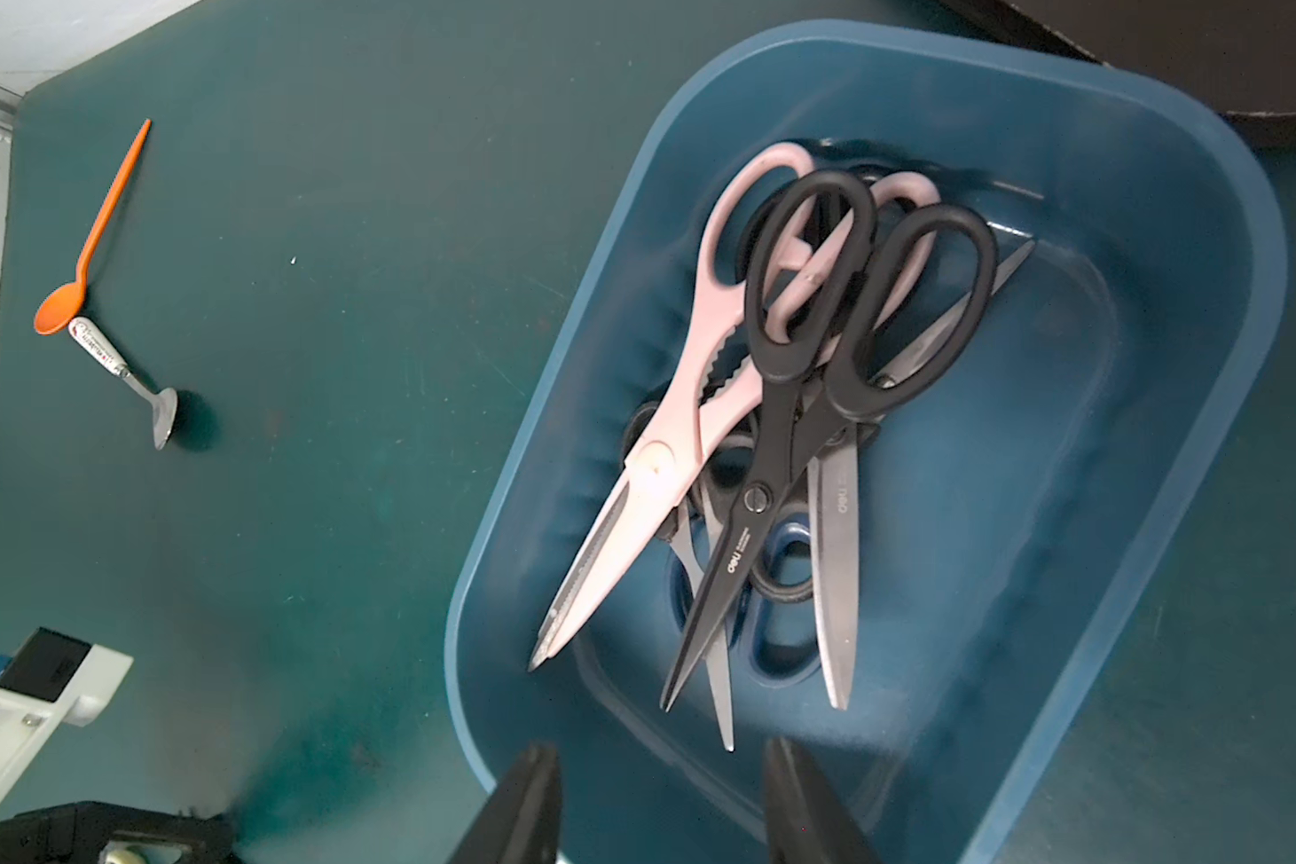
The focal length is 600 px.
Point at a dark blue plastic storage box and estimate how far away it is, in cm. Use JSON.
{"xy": [1032, 476], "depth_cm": 19.3}
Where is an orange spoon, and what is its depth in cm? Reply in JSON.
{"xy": [62, 303], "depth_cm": 48.8}
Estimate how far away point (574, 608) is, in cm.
23.3
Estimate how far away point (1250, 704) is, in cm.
16.9
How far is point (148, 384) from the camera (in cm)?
42.9
